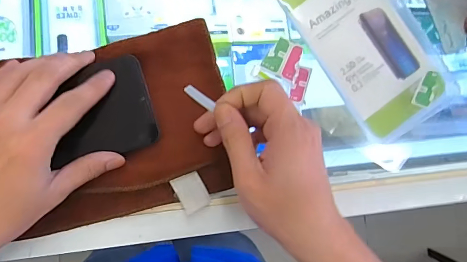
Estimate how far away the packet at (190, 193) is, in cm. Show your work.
Endpoints: (181, 176), (199, 210)
Actual span: about 3.4 cm
Apparent span = sqrt((199 - 181)^2 + (210 - 176)^2) = 38 px
Focal length: about 370 px
Distance from the camera = focal length * actual span / apparent span = 370 * 3.4 / 38 = 33.1 cm
